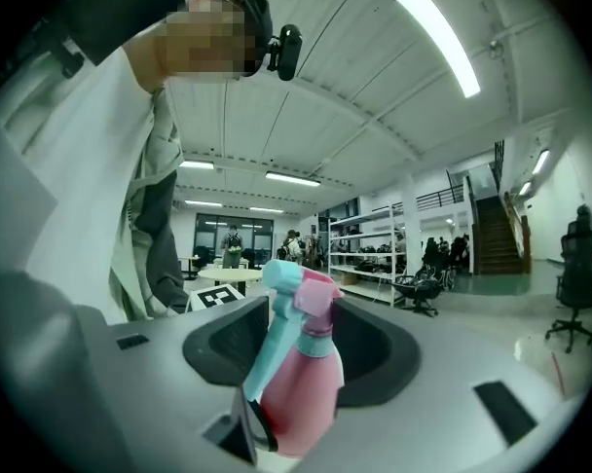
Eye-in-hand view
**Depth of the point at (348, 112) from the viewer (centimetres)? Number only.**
140

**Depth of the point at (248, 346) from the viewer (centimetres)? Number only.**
7

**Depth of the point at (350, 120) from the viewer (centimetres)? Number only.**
163

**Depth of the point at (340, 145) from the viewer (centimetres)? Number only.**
218

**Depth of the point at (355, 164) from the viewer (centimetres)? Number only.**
272

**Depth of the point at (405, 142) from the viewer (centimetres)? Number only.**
187

